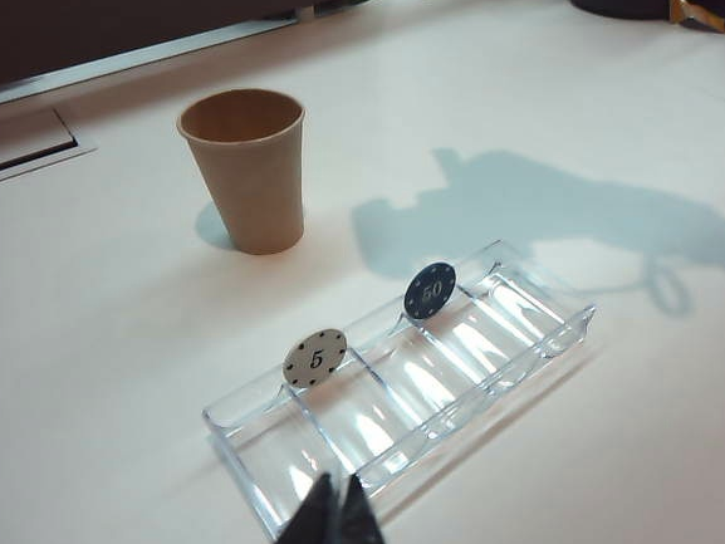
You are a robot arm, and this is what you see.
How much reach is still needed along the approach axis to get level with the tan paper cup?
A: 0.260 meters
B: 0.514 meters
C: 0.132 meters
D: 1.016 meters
A
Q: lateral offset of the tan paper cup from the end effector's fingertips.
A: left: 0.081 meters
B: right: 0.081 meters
A
